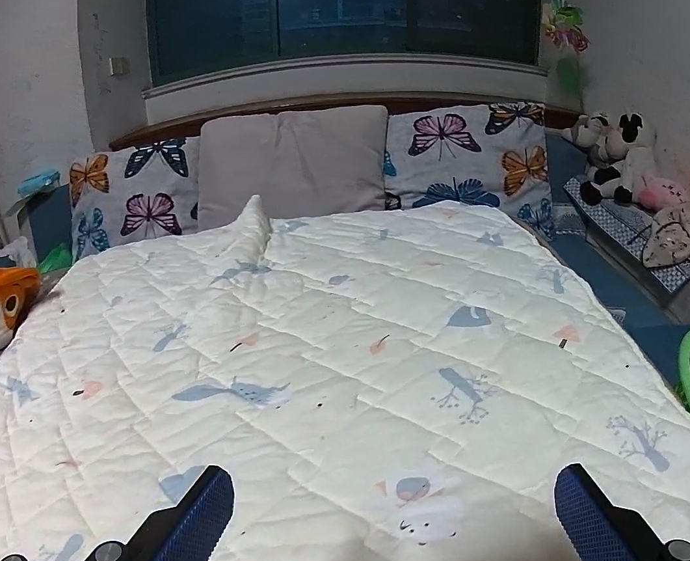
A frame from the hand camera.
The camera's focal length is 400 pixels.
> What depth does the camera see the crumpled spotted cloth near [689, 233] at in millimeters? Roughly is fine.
761
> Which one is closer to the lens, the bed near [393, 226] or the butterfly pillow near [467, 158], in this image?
bed
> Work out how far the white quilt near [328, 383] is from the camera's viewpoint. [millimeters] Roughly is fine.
309
